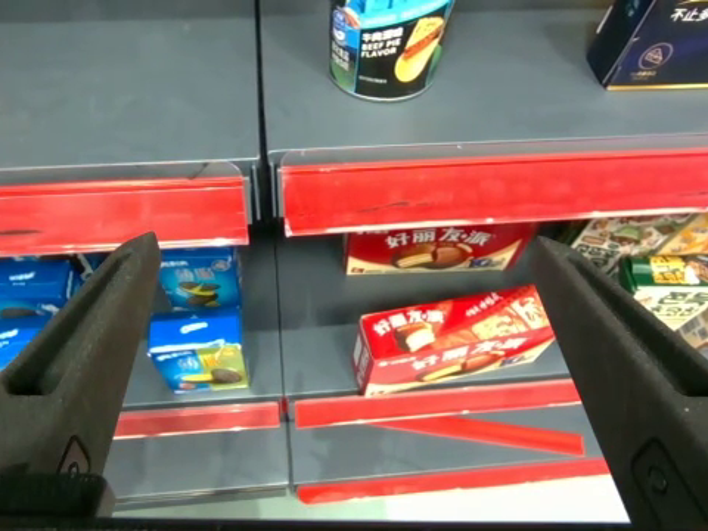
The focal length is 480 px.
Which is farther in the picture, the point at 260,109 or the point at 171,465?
the point at 171,465

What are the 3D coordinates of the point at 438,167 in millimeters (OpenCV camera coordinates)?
(47, -56, 280)

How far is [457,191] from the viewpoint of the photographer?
0.289m

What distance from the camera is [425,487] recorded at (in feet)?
3.113

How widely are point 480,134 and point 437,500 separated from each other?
91.6 cm

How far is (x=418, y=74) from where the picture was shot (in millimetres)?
299

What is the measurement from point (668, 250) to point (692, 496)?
0.728 meters

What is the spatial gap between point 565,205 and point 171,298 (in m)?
0.462

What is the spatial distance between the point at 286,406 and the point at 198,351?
16.0 cm

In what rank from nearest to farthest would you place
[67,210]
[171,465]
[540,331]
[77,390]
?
1. [77,390]
2. [67,210]
3. [540,331]
4. [171,465]

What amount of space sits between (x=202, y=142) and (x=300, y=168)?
5.8cm

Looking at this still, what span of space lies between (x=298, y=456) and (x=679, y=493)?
90.3 cm

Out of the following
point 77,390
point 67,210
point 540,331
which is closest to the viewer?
point 77,390

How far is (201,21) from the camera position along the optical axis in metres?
0.333

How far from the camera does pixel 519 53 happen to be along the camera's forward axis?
1.089 ft

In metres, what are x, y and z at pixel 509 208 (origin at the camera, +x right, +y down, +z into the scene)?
(0.092, -0.034, 0.299)

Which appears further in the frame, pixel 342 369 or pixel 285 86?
pixel 342 369

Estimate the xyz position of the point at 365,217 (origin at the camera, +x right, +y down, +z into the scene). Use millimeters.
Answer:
(6, -29, 290)

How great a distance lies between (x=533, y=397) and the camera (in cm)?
64.5

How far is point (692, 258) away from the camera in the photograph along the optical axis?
0.574 metres

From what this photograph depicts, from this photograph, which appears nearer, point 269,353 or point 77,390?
point 77,390

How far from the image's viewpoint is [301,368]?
61.5 centimetres

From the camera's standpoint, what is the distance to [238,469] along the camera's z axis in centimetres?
87.4
